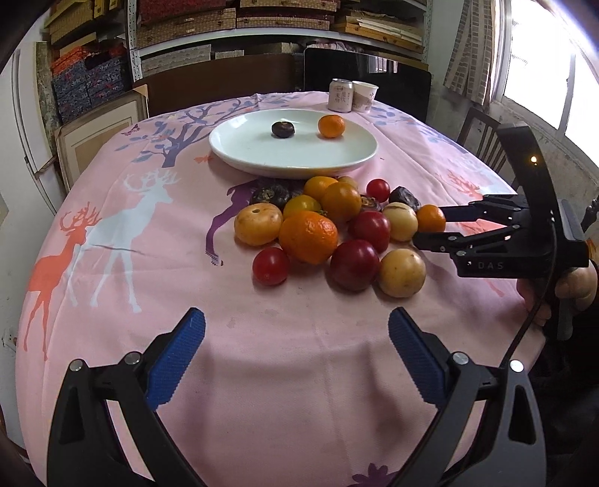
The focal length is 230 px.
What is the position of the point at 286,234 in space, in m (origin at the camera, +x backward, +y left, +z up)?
(-0.170, 0.007, 0.009)

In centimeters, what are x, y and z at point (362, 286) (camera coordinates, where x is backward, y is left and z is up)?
(-16.6, -4.9, -2.9)

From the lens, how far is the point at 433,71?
3.576ft

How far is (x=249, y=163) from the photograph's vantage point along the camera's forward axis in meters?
0.240

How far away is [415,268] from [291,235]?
0.095 meters

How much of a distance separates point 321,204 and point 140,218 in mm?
206

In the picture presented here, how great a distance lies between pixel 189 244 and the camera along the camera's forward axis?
20.5 centimetres

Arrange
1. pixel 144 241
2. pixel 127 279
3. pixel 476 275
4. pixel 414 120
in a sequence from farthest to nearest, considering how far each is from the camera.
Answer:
pixel 414 120
pixel 144 241
pixel 127 279
pixel 476 275

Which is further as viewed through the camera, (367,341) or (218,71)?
(218,71)

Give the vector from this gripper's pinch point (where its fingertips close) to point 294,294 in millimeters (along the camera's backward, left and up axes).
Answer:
(-45, 2, -2)

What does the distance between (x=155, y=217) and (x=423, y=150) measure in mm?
467

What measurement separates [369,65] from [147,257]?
1468 millimetres

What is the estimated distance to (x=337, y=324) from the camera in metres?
0.157

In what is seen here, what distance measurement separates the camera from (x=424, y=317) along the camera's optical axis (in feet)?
0.520

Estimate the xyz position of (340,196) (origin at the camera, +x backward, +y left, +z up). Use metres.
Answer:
(-0.199, -0.039, 0.045)

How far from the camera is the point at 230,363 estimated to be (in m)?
0.133

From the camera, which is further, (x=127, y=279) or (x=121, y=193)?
(x=121, y=193)

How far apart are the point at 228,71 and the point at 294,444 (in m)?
1.371

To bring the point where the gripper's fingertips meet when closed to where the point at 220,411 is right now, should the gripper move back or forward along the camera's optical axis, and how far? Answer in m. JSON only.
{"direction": "back", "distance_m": 0.020}

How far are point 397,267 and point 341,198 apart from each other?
79mm

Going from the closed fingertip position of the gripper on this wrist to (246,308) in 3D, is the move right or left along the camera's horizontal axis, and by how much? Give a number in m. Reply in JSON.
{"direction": "left", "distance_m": 0.037}

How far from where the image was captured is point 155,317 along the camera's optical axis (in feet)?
0.495

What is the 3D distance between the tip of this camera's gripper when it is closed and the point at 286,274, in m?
0.047

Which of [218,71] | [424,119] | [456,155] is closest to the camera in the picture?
[456,155]

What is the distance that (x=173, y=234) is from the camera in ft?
0.692

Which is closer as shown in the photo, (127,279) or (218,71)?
(127,279)

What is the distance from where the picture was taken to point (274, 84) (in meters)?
1.045
